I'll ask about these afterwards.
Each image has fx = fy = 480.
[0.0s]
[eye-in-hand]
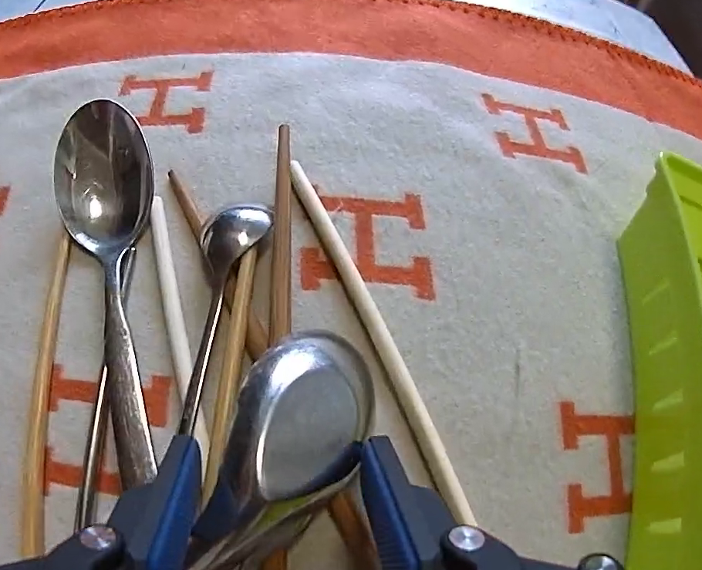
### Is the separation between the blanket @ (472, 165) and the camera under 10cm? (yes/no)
No.

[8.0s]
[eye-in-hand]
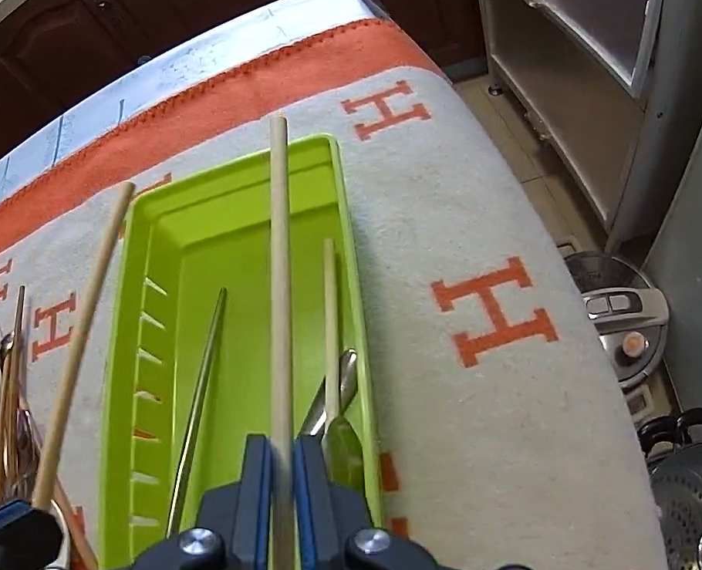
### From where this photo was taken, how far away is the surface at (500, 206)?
23.5cm.

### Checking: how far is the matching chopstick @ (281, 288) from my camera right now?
14.2cm.

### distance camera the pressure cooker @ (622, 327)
66.3cm.

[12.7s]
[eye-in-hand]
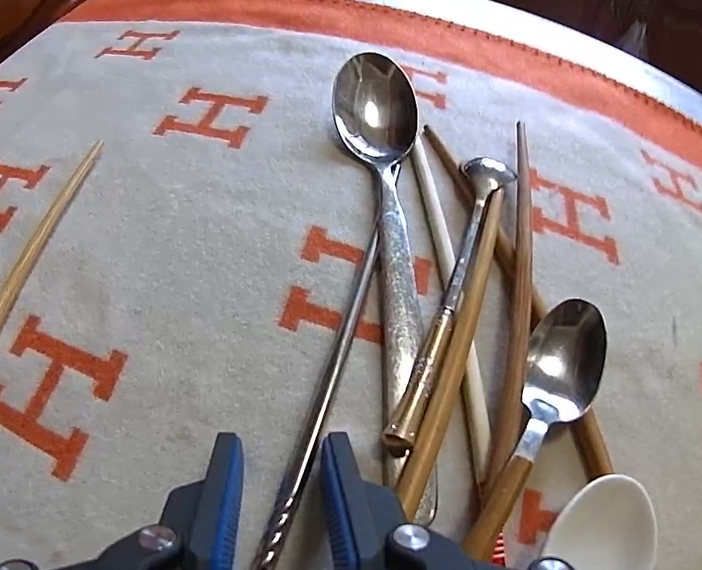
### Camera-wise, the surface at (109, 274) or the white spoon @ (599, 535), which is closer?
The white spoon @ (599, 535).

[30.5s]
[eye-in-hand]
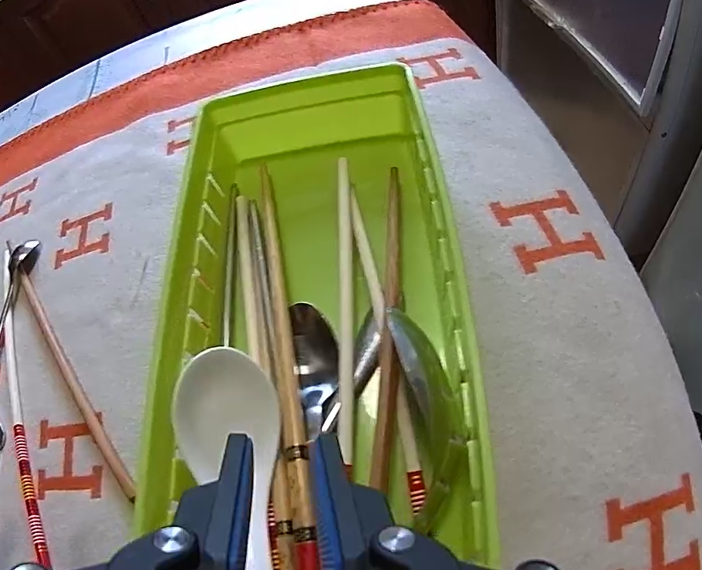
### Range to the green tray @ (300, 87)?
24.4cm.

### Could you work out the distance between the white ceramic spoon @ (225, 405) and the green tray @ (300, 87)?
17.3cm.

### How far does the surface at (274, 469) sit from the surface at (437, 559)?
10.7cm.

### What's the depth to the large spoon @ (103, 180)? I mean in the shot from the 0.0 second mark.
15.1cm.

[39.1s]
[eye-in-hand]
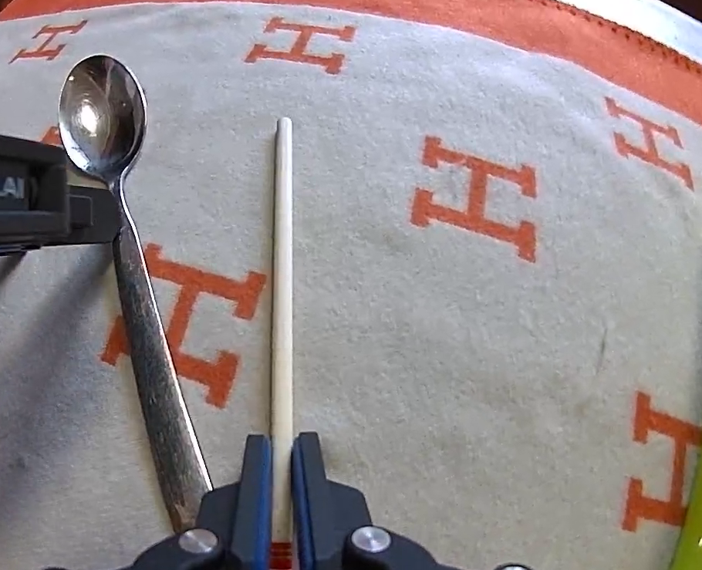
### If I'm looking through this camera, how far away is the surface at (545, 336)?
14.2cm.

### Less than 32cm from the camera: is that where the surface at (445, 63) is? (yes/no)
Yes.

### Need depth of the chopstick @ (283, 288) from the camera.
14.6cm.

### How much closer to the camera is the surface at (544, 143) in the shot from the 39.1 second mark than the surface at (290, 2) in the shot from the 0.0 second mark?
5.7cm.

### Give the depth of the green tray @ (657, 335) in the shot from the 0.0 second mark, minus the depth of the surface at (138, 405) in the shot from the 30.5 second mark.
-6.3cm.

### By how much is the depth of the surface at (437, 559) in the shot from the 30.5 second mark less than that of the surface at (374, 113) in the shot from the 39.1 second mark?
11.3cm.

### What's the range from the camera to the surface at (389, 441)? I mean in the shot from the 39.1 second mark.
12.7cm.

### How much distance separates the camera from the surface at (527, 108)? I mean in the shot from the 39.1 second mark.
19.1cm.

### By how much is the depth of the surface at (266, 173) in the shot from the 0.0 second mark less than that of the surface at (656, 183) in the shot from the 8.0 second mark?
45.0cm.

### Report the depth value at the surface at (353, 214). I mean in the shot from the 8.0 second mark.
25.4cm.

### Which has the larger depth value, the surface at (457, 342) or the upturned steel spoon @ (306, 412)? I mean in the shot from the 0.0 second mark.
The surface at (457, 342).

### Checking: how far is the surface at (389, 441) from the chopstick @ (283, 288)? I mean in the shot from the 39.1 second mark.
5.6cm.

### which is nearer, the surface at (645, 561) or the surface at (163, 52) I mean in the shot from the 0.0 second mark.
The surface at (645, 561).

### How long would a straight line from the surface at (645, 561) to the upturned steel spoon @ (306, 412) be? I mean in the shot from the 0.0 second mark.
12.4cm.

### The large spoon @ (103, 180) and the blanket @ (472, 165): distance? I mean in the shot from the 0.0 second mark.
14.5cm.

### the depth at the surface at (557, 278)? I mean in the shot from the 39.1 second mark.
15.2cm.

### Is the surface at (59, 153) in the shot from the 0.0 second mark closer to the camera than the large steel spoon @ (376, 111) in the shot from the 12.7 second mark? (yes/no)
Yes.

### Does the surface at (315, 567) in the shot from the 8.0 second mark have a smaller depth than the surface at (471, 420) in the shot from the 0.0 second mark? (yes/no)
Yes.

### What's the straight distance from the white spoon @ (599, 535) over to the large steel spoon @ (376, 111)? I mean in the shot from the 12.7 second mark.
18.2cm.

